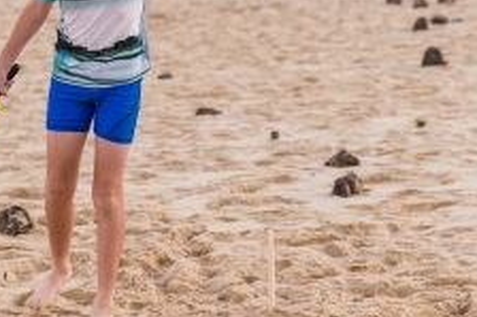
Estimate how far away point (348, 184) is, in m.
7.320
